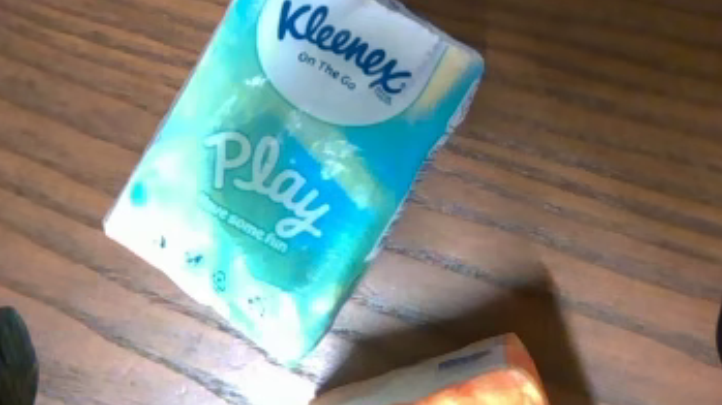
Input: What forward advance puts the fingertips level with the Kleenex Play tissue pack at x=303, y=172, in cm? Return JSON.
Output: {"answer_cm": 4.4}
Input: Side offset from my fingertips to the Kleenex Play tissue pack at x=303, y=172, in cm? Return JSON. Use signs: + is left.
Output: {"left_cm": 1.1}
